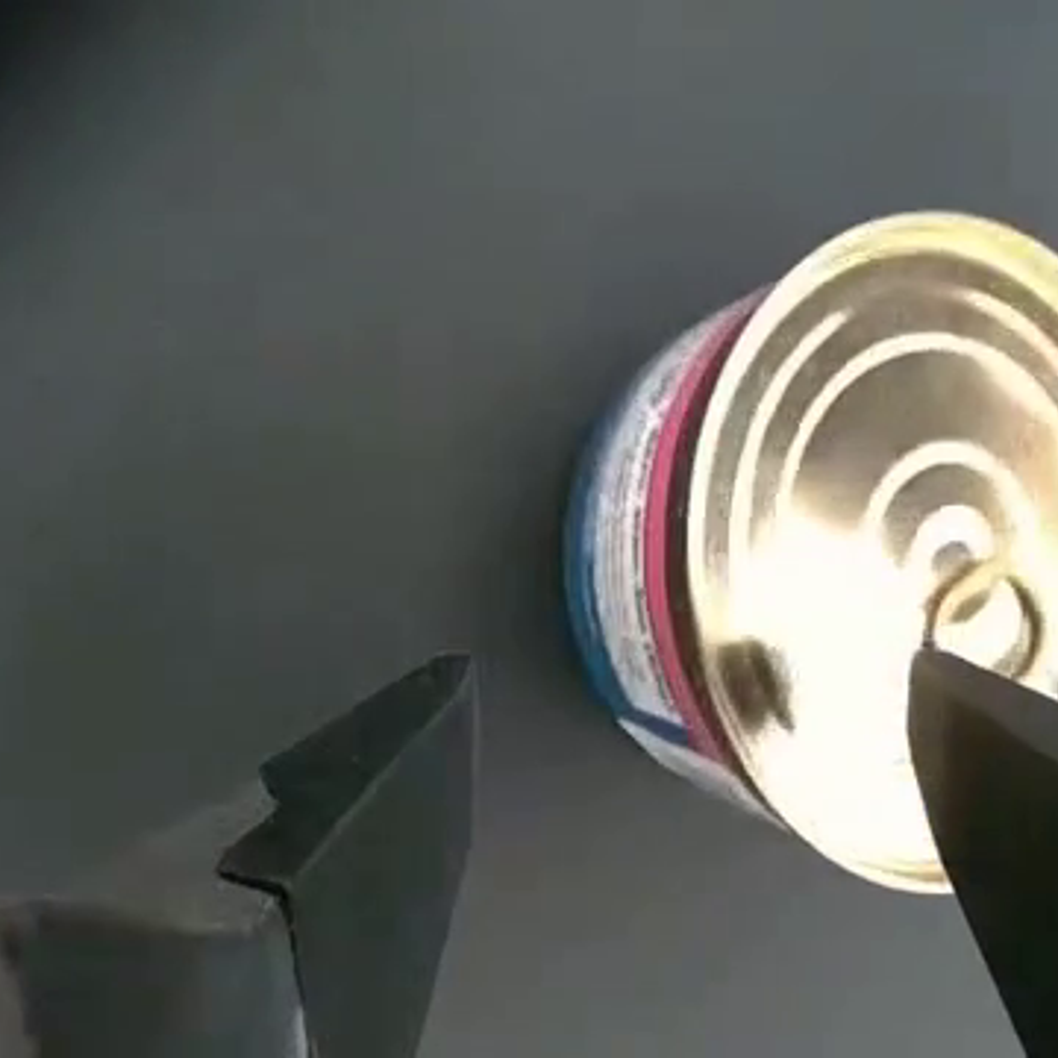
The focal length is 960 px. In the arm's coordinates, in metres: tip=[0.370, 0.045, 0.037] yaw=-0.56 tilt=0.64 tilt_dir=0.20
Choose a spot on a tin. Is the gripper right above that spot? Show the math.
Tin: pixel (912, 545)
Spot straight below the gripper: (684, 703)
Offset right in the image: about 0.029 m
Offset up in the image: about 0.018 m
Image right, in the arm's axes = (cos(yaw), sin(yaw)) = (cos(-0.56), sin(-0.56)) = (0.847, -0.531)
Image up, in the arm's axes = (-sin(yaw), cos(yaw)) = (0.531, 0.847)
Move = offset right * image right + offset up * image up = 0.029 * (0.847, -0.531) + 0.018 * (0.531, 0.847) = (0.034, 0.000) m
New position = tip + move = (0.370, 0.045) + (0.034, 0.000) = (0.404, 0.045) m
Distance to move = sqrt(0.034^2 + 0.000^2) = 0.034 m
Lined up (within 0.02 m)? 0.034 >= 0.02, so no
